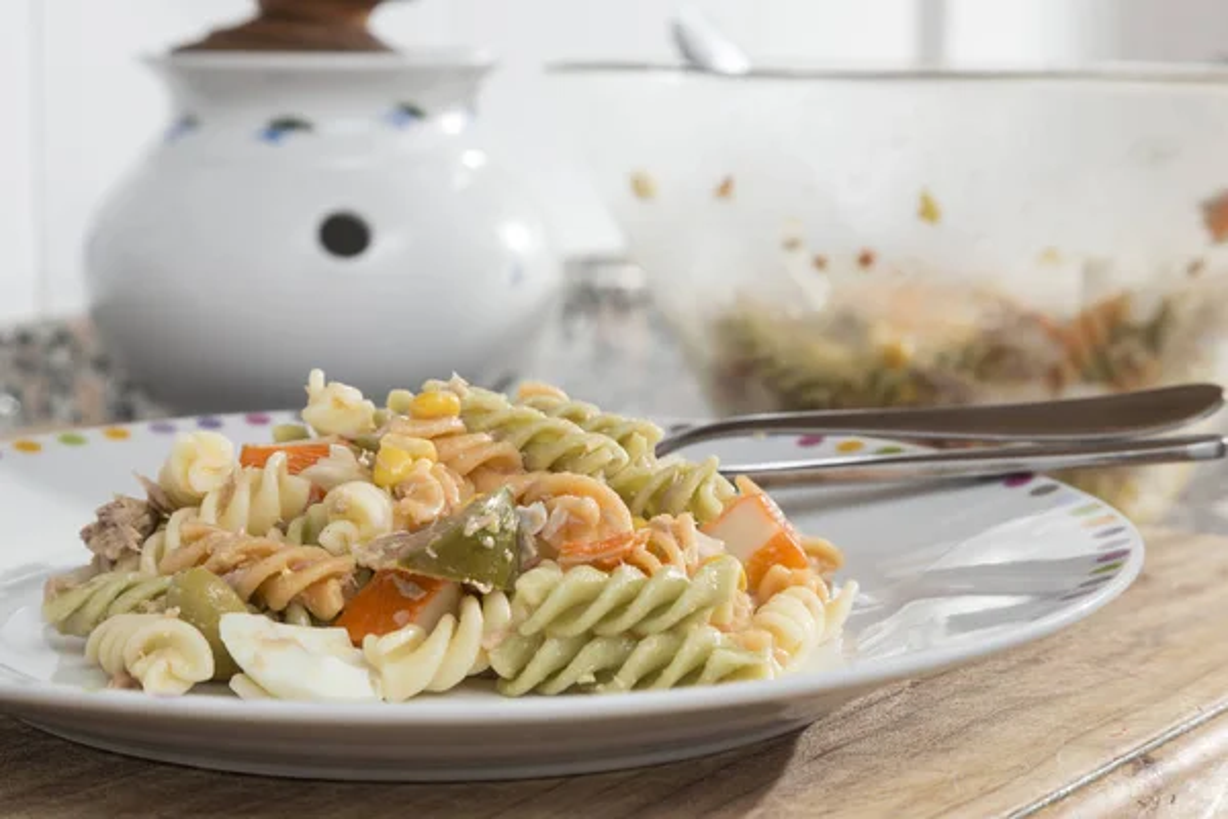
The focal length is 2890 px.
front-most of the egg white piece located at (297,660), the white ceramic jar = the egg white piece
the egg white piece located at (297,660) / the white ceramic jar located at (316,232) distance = 355 millimeters
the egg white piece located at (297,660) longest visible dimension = 32 millimeters
